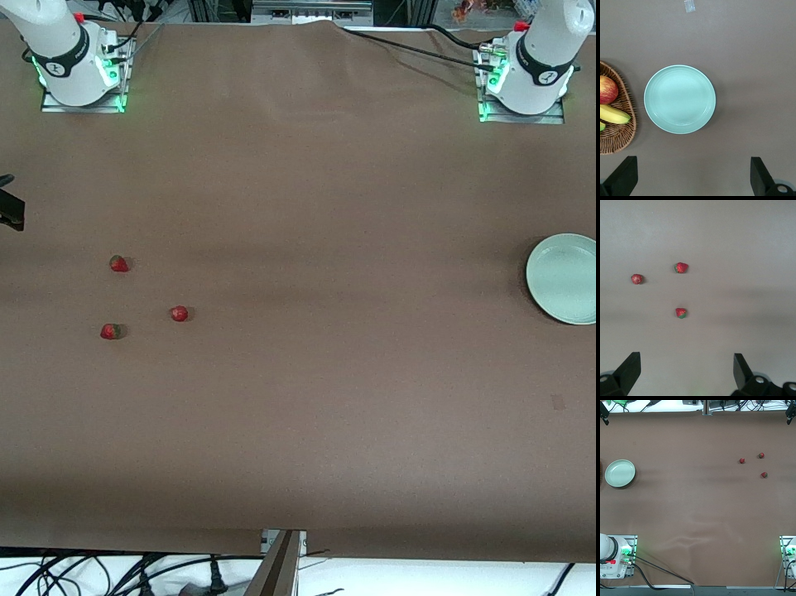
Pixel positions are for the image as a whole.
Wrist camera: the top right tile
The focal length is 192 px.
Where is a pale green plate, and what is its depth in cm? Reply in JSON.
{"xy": [679, 99], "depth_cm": 55.1}
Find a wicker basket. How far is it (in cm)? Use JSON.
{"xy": [611, 140], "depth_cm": 56.7}
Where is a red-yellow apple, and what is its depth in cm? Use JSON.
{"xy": [600, 90], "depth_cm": 46.6}
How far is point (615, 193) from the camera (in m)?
0.114
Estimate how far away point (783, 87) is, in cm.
55.3
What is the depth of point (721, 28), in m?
0.515
